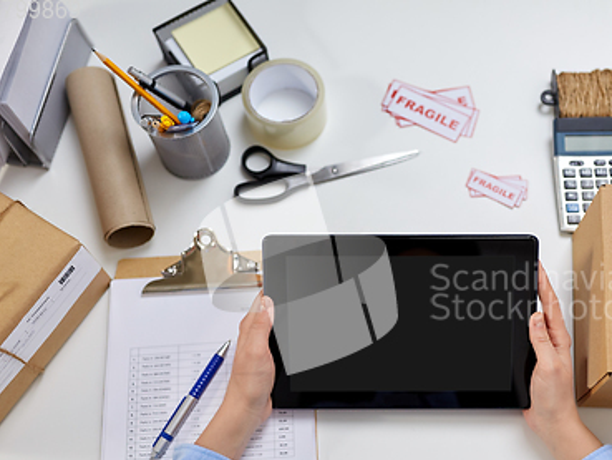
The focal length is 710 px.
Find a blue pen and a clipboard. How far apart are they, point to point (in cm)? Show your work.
Blue pen: at (188, 404), depth ≈ 69.1 cm
Clipboard: at (196, 268), depth ≈ 73.6 cm
Offset across the image ≈ 13.3 cm
Depth offset = 73.6 - 69.1 = 4.5 cm
Total distance = sqrt(offset across the image^2 + depth offset^2) = sqrt(13.3^2 + 4.5^2) = 14.0 cm
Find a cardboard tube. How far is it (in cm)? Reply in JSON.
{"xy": [110, 158], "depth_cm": 73.3}
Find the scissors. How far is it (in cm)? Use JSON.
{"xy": [299, 175], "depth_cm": 77.0}
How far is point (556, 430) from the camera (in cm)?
67.4
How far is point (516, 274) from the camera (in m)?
0.687
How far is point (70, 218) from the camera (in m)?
0.760
